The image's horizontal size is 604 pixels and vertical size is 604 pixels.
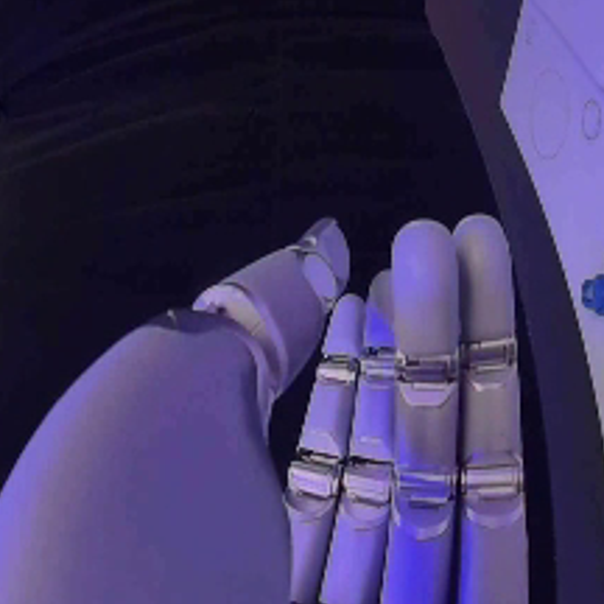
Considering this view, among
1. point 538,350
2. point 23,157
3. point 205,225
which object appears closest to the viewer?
point 538,350

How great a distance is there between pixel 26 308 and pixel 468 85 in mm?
1051

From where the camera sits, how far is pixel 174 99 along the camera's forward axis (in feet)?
3.560

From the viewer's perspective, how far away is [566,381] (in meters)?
0.276

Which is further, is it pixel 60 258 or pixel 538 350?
pixel 60 258

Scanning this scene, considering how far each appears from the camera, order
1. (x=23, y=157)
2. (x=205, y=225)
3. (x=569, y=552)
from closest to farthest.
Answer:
(x=569, y=552) → (x=205, y=225) → (x=23, y=157)

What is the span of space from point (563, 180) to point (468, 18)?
25.8 cm

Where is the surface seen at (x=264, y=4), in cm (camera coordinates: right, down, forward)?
(-9.9, -81.9, 117.9)

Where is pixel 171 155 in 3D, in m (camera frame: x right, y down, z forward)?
(-0.344, -0.333, 0.986)

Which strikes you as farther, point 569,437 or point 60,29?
point 60,29

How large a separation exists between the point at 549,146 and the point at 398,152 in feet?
2.058

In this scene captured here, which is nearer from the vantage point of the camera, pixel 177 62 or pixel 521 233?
pixel 521 233

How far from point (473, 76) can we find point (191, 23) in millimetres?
1148

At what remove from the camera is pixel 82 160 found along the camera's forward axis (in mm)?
1052

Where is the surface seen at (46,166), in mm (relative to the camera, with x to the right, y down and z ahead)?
(-838, -407, 1083)

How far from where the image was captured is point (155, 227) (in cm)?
88.9

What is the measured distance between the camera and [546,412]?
0.305 metres

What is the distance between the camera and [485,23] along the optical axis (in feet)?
1.254

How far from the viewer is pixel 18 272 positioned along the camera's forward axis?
910 mm

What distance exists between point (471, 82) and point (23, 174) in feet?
4.427

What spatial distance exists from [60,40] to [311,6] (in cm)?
100.0

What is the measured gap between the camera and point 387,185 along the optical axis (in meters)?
0.852

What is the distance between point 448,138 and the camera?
89.4cm
